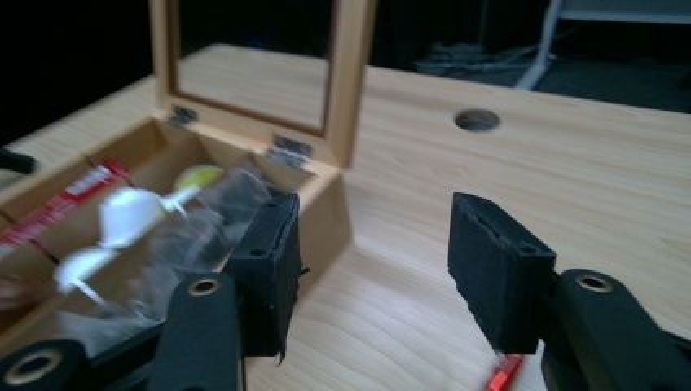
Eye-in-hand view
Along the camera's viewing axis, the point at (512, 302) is 3 inches out.
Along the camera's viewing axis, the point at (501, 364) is 8 inches out.
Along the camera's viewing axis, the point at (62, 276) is 9 inches out.
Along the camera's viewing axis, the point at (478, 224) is 3 inches out.
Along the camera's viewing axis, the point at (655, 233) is 10 inches out.
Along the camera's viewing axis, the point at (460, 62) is 76 inches out.
